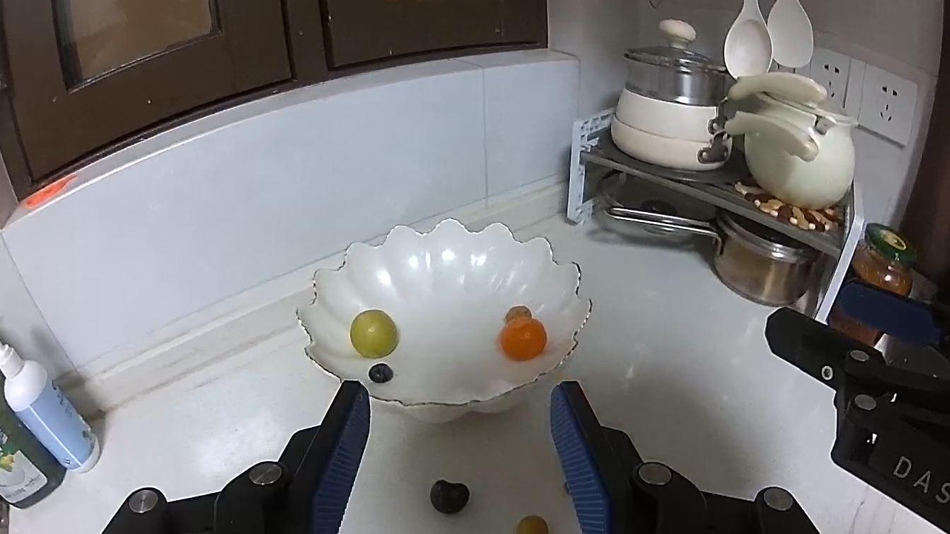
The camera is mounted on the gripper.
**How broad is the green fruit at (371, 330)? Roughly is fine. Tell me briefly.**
Best guess: 5 cm.

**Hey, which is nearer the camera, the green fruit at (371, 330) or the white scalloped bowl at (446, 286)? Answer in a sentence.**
The green fruit is nearer.

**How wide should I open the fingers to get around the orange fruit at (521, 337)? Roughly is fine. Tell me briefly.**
About 5 cm across.

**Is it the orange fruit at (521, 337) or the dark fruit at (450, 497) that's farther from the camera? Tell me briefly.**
Looks like the orange fruit.

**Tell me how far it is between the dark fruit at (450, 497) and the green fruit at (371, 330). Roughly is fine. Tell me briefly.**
Straight line: 19 cm.

